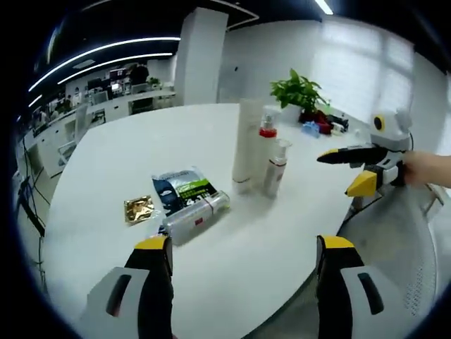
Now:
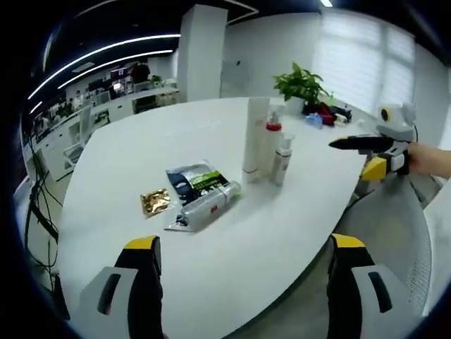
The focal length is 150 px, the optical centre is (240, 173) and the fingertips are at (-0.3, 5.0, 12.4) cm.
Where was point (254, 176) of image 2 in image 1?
[245, 187]
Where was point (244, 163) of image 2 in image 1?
[234, 172]
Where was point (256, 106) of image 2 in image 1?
[249, 110]
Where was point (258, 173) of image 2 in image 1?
[249, 183]
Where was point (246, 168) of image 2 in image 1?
[237, 178]
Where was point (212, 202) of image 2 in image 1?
[197, 214]
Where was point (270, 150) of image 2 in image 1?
[264, 158]
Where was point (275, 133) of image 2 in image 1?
[269, 139]
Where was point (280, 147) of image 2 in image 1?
[275, 155]
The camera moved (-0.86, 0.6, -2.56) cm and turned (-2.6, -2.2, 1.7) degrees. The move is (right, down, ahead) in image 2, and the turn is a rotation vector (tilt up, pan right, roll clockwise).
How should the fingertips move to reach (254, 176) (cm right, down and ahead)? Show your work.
Same point in image 1: (245, 187)
Lens distortion: small
With the camera's turn undone = (245, 187) rotated by (2.6, 2.2, -1.7) degrees = (251, 180)
Parallax in y = 180 - 176 = 4 px, too small to triangulate
Depth ~ 34.0 cm
Right of the camera = (x - centre x) * depth / focal length = (254 - 240) * 34.0 / 150 = 3.2 cm
Down from the camera = (y - centre y) * depth / focal length = (176 - 173) * 34.0 / 150 = 0.7 cm
Offset = (right, down, depth) - fingertips = (3.2, 0.7, 34.0) - (-0.3, 5.0, 12.4) = (3.5, -4.3, 21.6) cm
If I closed now, would that point be between the fingertips? no
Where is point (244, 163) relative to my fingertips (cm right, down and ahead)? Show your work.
Same point in image 1: (234, 172)
Lens distortion: small
With the camera's turn undone = (234, 172) rotated by (2.6, 2.2, -1.7) degrees = (240, 165)
Parallax in x = 240 - 244 = -4 px, too small to triangulate
Depth ~ 31.4 cm
Right of the camera = (x - centre x) * depth / focal length = (244 - 240) * 31.4 / 150 = 0.8 cm
Down from the camera = (y - centre y) * depth / focal length = (163 - 173) * 31.4 / 150 = -2.1 cm
Offset = (right, down, depth) - fingertips = (0.8, -2.1, 31.4) - (-0.3, 5.0, 12.4) = (1.1, -7.1, 19.0) cm
If I closed now, would that point be between the fingertips? no
